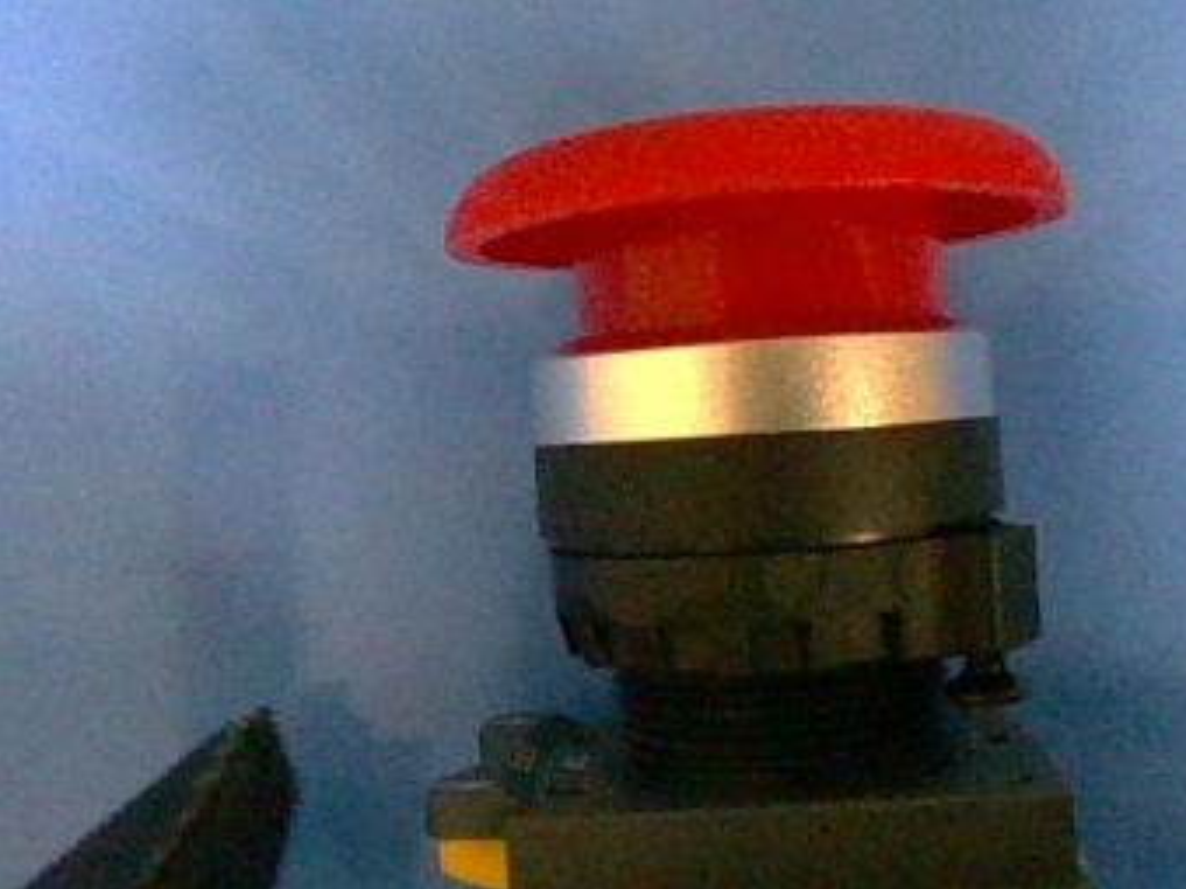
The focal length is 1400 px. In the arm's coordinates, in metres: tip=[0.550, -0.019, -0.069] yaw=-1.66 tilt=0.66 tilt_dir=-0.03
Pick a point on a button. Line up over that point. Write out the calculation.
Button: at (764, 645)
Going straight down, the gripper lands at: (789, 731)
Gap right in the picture ~ -0.003 m
Gap up in the picture ~ 0.007 m
Picture right, in the arm's axes = (cos(yaw), sin(yaw)) = (cos(-1.66), sin(-1.66)) = (-0.089, -0.996)
Picture up, in the arm's axes = (-sin(yaw), cos(yaw)) = (0.996, -0.089)
Move = gap right * picture right + gap up * picture up = -0.003 * (-0.089, -0.996) + 0.007 * (0.996, -0.089) = (0.007, 0.002) m
New position = tip + move = (0.550, -0.019) + (0.007, 0.002) = (0.557, -0.017) m
Distance to move = sqrt(0.007**2 + 0.002**2) = 0.007 m
Lined up already (within 0.02 m)? 0.007 < 0.02, so yes
